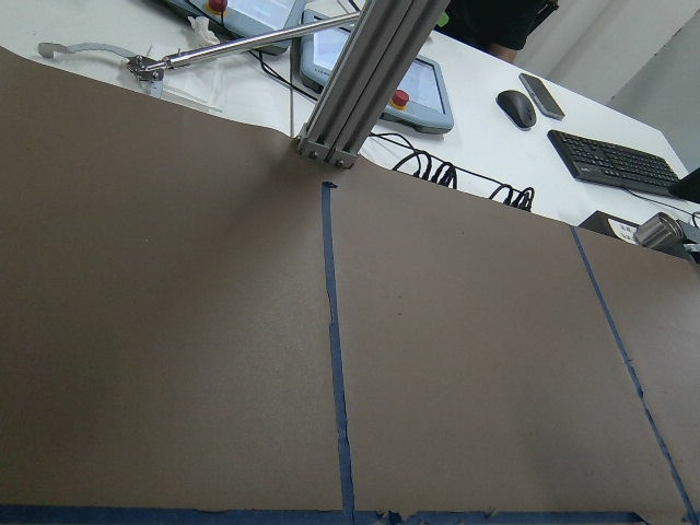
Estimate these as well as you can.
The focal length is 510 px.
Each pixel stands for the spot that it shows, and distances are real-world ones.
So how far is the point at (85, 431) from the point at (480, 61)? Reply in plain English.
It's about 1.183m.
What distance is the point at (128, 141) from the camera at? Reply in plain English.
Depth: 0.481m.
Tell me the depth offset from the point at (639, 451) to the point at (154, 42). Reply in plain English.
0.195m more distance.
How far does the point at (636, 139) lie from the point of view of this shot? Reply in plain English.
Maybe 1.389m.
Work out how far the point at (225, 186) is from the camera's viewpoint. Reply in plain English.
The point at (225, 186) sits about 0.503m away.
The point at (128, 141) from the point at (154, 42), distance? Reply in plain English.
Around 0.341m, point to point.
